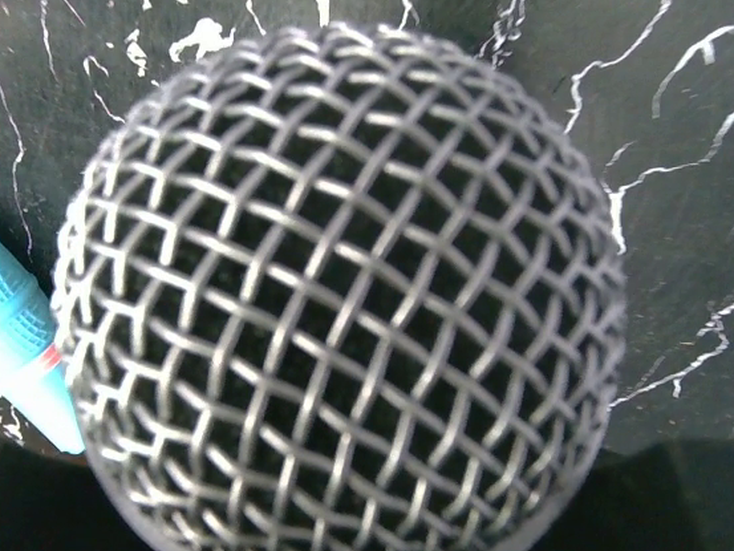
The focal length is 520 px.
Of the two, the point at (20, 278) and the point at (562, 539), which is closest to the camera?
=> point at (562, 539)
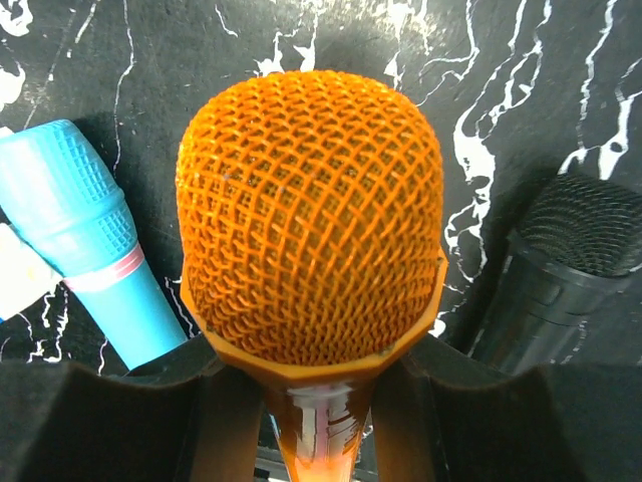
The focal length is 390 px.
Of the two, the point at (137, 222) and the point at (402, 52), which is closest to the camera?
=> point at (402, 52)
